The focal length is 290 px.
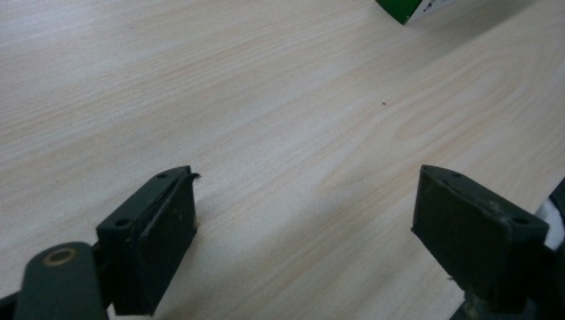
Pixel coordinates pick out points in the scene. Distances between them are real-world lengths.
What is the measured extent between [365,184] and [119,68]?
5.37 inches

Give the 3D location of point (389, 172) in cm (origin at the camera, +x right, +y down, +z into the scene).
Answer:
(5.5, 0.6, 14.9)

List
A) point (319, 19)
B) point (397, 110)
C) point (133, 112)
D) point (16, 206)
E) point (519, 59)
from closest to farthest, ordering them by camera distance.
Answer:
point (16, 206), point (133, 112), point (397, 110), point (319, 19), point (519, 59)

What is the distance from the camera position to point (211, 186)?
0.420 feet

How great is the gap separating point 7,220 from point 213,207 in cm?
7.5

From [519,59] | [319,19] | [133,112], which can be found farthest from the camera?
[519,59]

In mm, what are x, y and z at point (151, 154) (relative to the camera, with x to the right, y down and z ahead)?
(-59, -3, 129)

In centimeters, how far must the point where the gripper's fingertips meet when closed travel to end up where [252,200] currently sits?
2.9

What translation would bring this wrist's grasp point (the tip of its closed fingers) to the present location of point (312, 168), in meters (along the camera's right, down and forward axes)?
(0.005, -0.003, 0.028)

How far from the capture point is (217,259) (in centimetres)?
11.5

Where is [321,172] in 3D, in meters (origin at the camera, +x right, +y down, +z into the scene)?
(0.019, 0.006, 0.141)

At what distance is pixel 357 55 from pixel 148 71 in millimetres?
124

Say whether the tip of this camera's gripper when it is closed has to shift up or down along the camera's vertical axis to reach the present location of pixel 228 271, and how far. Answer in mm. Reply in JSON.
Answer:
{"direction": "down", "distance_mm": 36}

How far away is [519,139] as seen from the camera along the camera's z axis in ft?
0.59

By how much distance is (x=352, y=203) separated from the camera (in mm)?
138

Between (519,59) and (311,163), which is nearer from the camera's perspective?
(311,163)

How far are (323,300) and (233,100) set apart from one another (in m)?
0.10

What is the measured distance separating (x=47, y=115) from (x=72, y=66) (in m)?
0.03

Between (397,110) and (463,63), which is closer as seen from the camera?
(397,110)

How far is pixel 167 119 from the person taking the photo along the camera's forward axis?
138 millimetres

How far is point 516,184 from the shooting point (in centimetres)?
16.3

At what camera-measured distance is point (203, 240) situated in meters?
0.12

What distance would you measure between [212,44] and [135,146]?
2.90 inches

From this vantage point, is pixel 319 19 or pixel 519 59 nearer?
pixel 319 19

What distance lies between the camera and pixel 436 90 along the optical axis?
18.5 cm

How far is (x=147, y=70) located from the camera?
14.8 centimetres

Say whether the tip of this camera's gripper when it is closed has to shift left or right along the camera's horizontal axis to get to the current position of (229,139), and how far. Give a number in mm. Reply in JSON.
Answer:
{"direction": "left", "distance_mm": 35}
